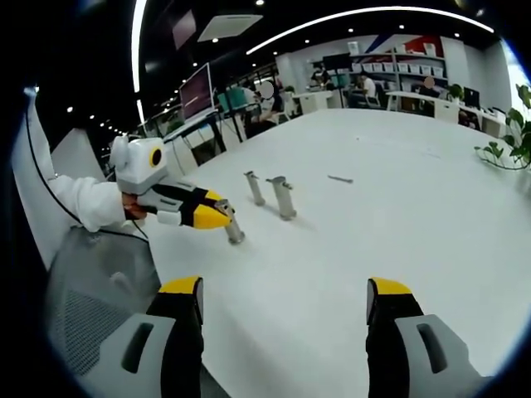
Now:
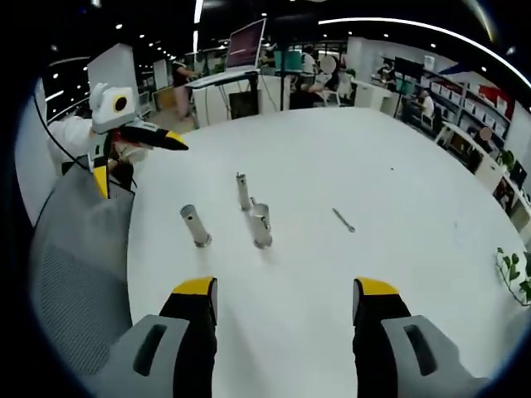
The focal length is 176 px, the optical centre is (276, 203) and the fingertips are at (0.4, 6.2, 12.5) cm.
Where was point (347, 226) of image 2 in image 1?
[345, 181]
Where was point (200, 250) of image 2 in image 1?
[239, 246]
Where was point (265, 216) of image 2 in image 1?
[282, 181]
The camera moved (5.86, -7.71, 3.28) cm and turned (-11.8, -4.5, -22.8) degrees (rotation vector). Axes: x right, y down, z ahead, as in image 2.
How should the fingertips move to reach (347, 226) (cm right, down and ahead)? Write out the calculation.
Same point in image 1: (345, 181)
Lens distortion: small
Without the rotation = (345, 181) rotated by (11.8, 4.5, 22.8) degrees = (375, 176)
Parallax in y = 176 - 226 = -50 px
Pixels from centre = 176 - 203 = -27 px
Depth = (focal length * move down - pixels from centre * move ahead) / parallax = (176 * (-7.71) - (-27) * 3.28) / (-50) = (-1356.96 - (-88.56)) / (-50) = -1268.4 / (-50) = 25.4 cm
Right of the camera ~ 10.8 cm
Down from the camera ~ 3.5 cm
From the fingertips = (right, down, depth) - fingertips = (10.8, 3.5, 25.4) - (0.4, 6.2, 12.5) = (10.4, -2.7, 12.9) cm
Between the fingers? no
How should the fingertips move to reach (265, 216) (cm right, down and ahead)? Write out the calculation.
Same point in image 1: (282, 181)
Lens distortion: small
Without the rotation = (282, 181) rotated by (11.8, 4.5, 22.8) degrees = (312, 150)
Parallax in y = 150 - 216 = -66 px
Pixels from centre = 150 - 203 = -53 px
Depth = (focal length * move down - pixels from centre * move ahead) / parallax = (176 * (-7.71) - (-53) * 3.28) / (-66) = (-1356.96 - (-173.84)) / (-66) = -1183.12 / (-66) = 17.9 cm
Right of the camera = (x - centre x) * depth / focal length = (265 - 276) * 17.9 / 176 = -1.1 cm
Down from the camera = (y - centre y) * depth / focal length = (216 - 203) * 17.9 / 176 = 1.3 cm
From the fingertips = (right, down, depth) - fingertips = (-1.1, 1.3, 17.9) - (0.4, 6.2, 12.5) = (-1.5, -4.9, 5.4) cm
Between the fingers? no
